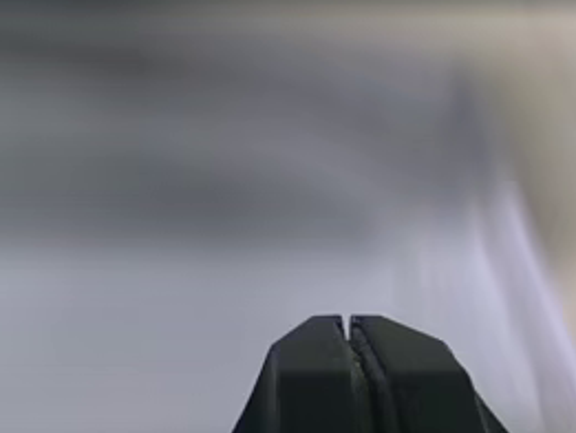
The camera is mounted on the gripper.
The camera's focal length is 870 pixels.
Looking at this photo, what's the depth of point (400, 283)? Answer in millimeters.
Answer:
208 millimeters
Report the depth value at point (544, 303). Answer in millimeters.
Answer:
225 millimeters
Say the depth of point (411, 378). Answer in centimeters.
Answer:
7.4 centimeters
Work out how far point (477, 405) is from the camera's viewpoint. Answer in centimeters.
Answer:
7.2 centimeters
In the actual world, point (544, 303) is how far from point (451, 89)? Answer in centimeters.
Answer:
7.2 centimeters
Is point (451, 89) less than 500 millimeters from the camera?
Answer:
yes
